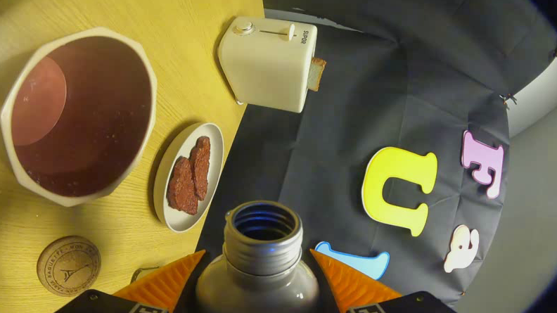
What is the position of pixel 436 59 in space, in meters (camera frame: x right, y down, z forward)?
(0.751, -0.525, 0.797)

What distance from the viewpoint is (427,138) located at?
756 mm

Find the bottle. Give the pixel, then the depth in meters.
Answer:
[259, 285], 0.085 meters

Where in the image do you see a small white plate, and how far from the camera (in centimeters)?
[189, 176], 35.5 centimeters

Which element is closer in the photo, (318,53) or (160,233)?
(160,233)

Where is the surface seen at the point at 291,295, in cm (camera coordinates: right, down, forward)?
(0.7, 7.2, 8.8)

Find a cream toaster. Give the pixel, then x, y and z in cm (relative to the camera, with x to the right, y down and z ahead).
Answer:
(267,64), at (-1.6, -18.4, 37.3)

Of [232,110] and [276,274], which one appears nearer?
[276,274]

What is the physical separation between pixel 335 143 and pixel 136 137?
2.218ft

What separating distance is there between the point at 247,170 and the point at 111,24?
1.916ft

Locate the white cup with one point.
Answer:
(81,116)

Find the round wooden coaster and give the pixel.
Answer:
[68,265]

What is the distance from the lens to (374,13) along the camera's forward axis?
675mm

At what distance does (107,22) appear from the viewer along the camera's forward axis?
0.144 meters

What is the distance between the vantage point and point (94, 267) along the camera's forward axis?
0.578 feet

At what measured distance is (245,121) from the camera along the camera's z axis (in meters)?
0.727

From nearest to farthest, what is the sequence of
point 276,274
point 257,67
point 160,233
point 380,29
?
point 276,274, point 160,233, point 257,67, point 380,29

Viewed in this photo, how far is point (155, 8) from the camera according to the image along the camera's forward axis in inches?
7.97

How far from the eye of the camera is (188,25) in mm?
287

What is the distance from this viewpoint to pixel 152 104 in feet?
0.347

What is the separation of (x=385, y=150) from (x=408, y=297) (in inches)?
28.87

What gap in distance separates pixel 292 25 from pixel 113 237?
464 mm
